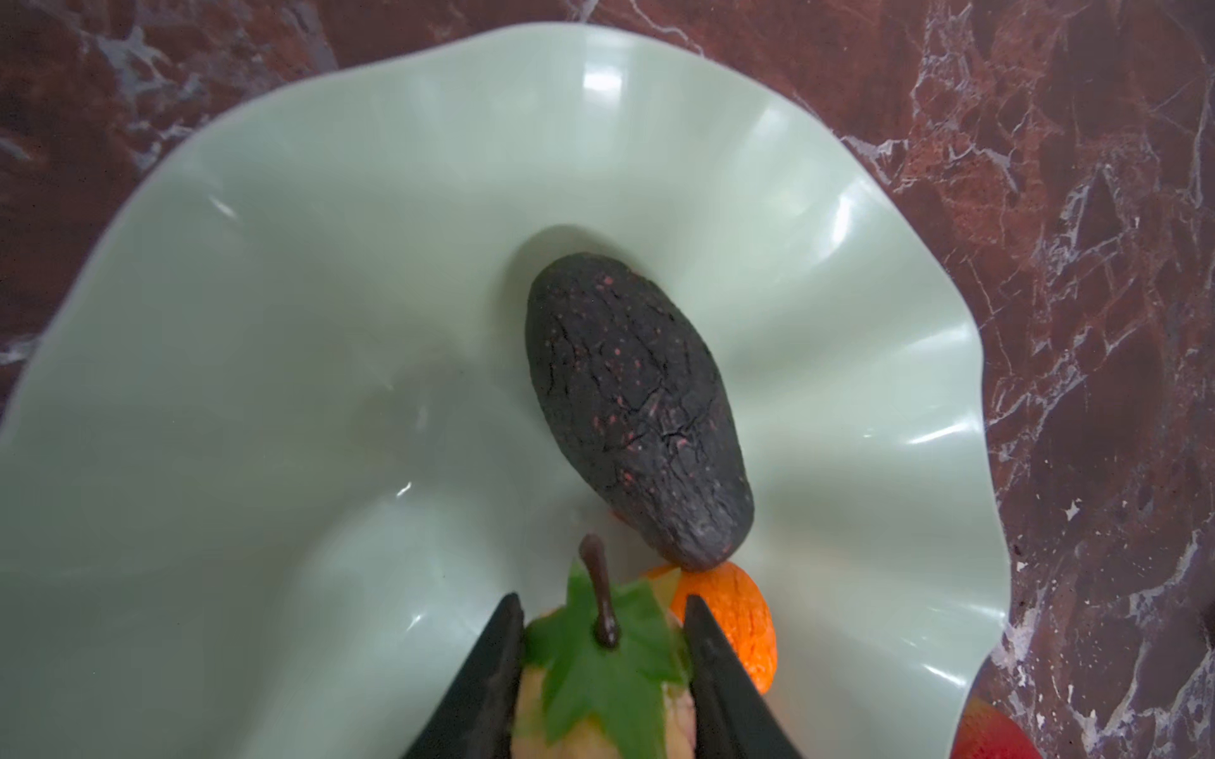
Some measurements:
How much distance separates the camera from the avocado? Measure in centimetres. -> 10.1 centimeters
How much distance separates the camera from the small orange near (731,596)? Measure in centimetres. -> 12.1 centimeters
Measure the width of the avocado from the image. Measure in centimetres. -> 4.6 centimeters
